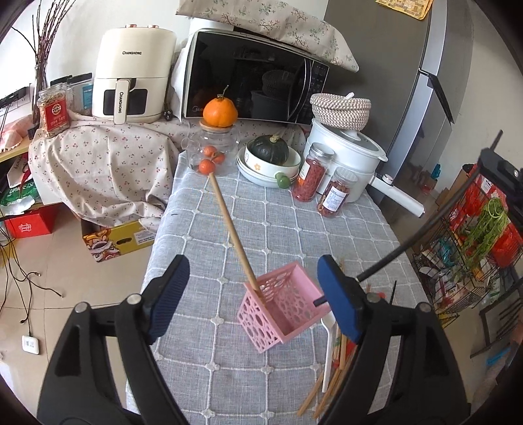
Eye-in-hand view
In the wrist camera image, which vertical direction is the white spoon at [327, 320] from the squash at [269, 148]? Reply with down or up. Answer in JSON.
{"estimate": "down"}
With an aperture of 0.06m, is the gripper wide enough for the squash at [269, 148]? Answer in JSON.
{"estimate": false}
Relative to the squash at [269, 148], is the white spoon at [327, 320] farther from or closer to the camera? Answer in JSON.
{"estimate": "closer"}
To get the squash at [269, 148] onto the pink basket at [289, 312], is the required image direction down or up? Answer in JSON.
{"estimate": "down"}
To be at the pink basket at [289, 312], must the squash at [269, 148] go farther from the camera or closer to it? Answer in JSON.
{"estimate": "closer"}
